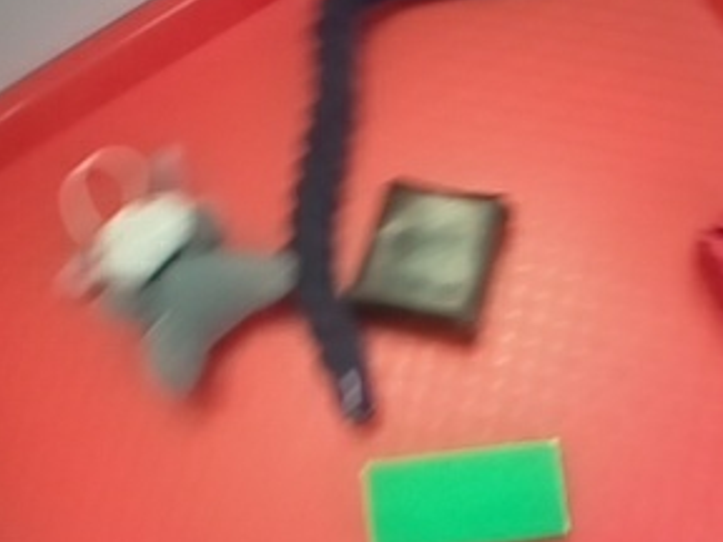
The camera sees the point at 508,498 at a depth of 25 cm.
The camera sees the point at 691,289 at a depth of 27 cm.
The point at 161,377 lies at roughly 27 cm from the camera.
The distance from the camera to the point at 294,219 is 29 cm.
